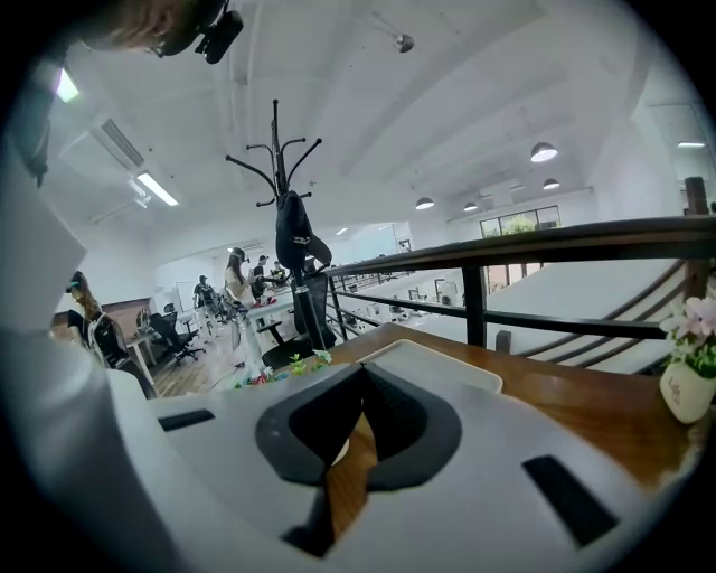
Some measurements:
### Give a pixel on the tray, and its distance along the optical axis in centimeters. Write 'missing' for anything that's not in the picture.
[448, 367], 34 centimetres

### Say the depth of the spot at pixel [403, 285].
466 centimetres.

